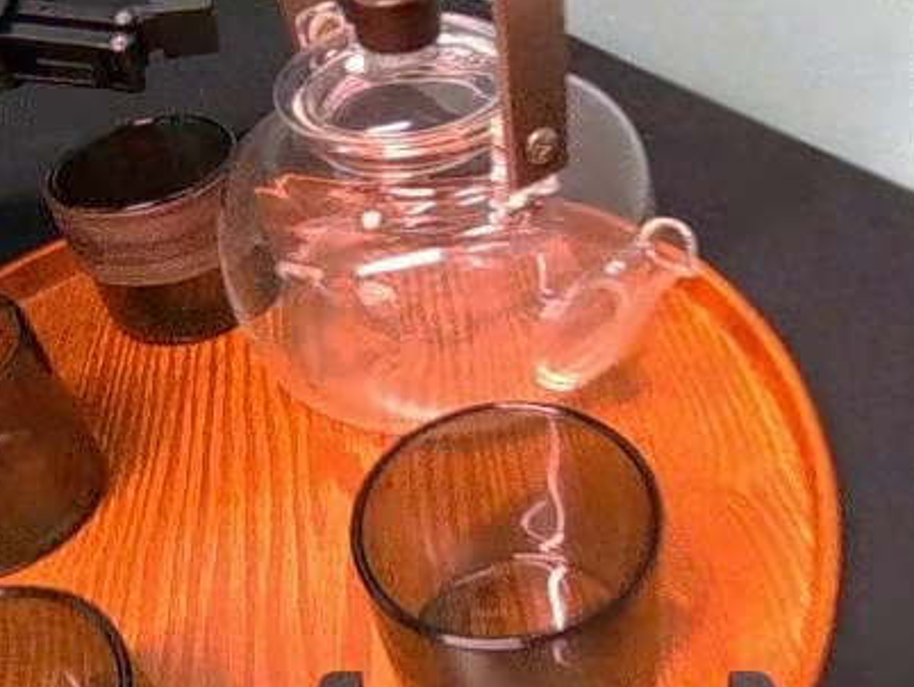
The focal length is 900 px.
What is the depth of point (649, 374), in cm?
30.3
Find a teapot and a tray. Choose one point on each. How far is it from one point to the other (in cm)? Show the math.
Teapot: at (446, 244), depth ≈ 24.4 cm
Tray: at (214, 547), depth ≈ 26.6 cm
Difference in the image plane ≈ 11.1 cm
Depth difference = 26.6 − 24.4 = 2.2 cm
Distance = √(difference in the image plane² + depth difference²) = √(11.1² + 2.2²) = 11.3 cm
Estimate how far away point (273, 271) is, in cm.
26.4
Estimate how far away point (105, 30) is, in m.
0.28
